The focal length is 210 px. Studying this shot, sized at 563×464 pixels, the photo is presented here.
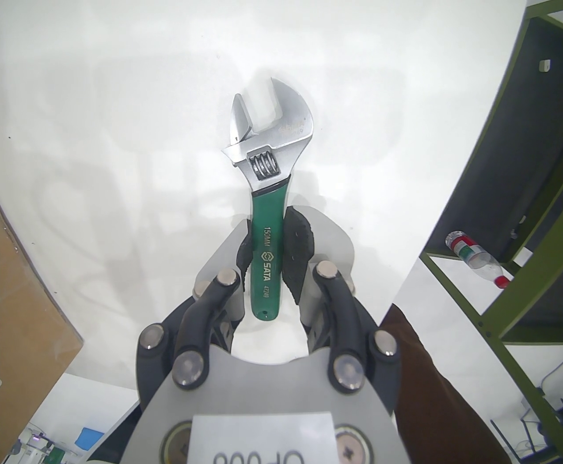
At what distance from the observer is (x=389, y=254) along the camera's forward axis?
0.130 m

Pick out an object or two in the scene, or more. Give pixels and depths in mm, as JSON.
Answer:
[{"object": "adjustable wrench", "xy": [268, 145], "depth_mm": 94}]

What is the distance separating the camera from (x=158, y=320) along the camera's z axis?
0.589 feet

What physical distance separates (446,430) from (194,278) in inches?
23.45

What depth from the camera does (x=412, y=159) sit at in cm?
10.0

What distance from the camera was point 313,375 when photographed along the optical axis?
0.058 meters

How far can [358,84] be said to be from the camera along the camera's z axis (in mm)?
85

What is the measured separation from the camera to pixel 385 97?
0.286 ft

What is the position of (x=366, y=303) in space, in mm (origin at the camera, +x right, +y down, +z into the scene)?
(60, 52, 154)

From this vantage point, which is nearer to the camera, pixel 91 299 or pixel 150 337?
pixel 150 337

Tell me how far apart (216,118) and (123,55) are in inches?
1.87

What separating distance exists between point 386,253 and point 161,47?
154 mm

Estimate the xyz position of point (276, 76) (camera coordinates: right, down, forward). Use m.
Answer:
(-0.003, -0.065, 0.085)

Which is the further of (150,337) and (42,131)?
(42,131)

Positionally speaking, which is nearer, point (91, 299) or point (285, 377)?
point (285, 377)

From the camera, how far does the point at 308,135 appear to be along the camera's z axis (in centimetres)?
9.2

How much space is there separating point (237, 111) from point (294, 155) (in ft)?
0.102

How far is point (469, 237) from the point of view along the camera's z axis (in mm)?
652
